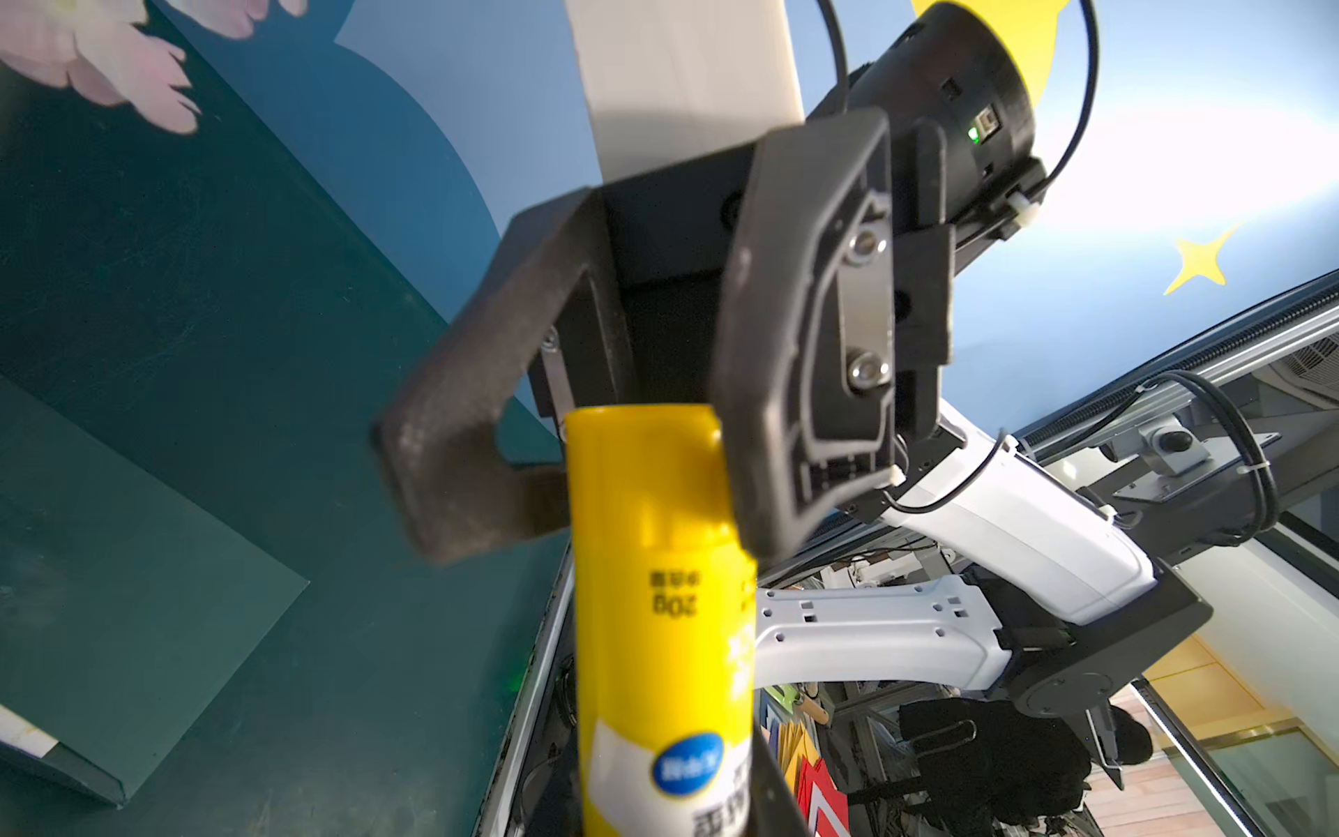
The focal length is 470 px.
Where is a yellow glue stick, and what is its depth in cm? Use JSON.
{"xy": [667, 573], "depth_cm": 6.4}
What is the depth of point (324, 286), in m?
0.376
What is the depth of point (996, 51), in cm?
15.4
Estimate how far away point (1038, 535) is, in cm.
27.6
